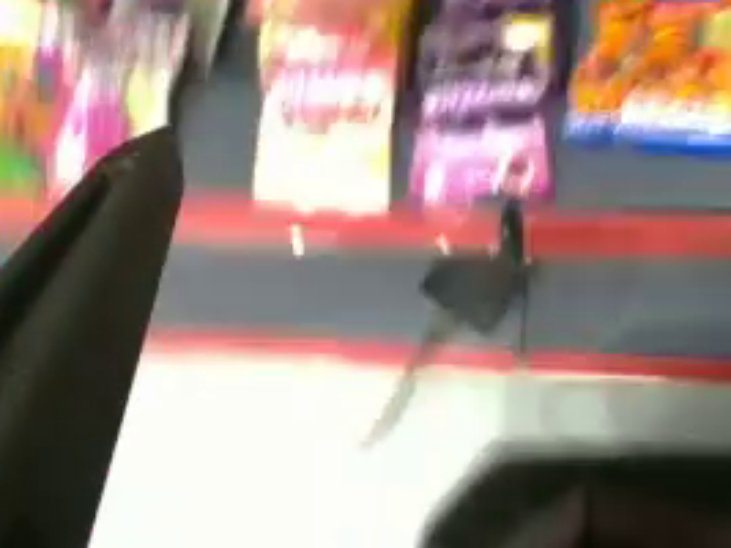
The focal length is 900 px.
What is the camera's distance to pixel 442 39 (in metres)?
0.71

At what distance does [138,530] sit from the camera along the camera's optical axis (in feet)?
3.92

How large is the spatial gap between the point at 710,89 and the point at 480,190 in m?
0.19

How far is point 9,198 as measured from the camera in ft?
2.60

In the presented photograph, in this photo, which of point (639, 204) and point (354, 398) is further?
point (354, 398)

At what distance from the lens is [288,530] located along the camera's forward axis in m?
1.16

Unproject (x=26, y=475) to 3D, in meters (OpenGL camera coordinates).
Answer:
(-0.030, -0.018, -0.087)

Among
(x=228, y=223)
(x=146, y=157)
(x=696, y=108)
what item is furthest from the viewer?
(x=228, y=223)

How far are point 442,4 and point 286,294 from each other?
18.06 inches

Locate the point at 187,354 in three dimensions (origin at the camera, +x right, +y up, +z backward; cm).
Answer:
(-22.4, -10.3, -120.2)

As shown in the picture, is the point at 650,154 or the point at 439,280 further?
the point at 439,280

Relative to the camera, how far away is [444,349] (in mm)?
1053

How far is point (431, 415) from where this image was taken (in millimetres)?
1146

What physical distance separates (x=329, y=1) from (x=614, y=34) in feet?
0.74

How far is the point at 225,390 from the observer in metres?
1.19

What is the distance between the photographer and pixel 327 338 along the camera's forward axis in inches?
41.84

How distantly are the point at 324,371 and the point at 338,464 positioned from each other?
0.384ft

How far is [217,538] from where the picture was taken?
117.6 cm

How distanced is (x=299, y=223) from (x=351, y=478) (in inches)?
20.52

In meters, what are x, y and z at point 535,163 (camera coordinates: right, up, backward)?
(0.130, 0.083, -0.668)

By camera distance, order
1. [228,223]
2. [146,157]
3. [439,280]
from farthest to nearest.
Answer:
[439,280] → [228,223] → [146,157]

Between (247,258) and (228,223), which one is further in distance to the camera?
(247,258)

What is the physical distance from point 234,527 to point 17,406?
1.14 metres
